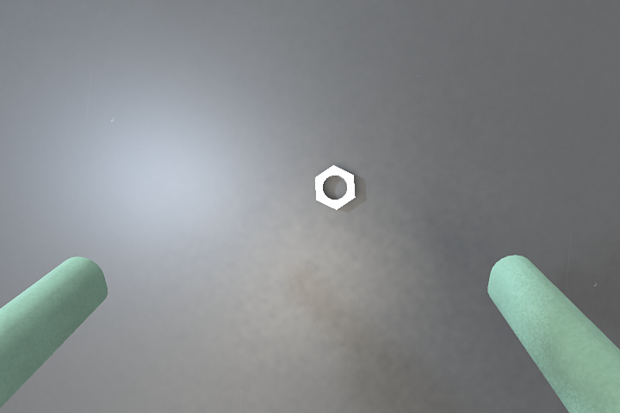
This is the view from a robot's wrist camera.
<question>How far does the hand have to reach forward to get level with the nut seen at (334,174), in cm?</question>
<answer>8.6 cm.</answer>
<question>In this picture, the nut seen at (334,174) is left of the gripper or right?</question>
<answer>Right.</answer>
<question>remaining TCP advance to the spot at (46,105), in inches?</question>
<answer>4.5 in.</answer>
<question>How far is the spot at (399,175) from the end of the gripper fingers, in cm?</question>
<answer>10.6 cm.</answer>
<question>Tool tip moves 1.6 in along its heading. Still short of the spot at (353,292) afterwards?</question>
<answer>Yes.</answer>
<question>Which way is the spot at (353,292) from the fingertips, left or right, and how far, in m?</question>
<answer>Right by 0.022 m.</answer>
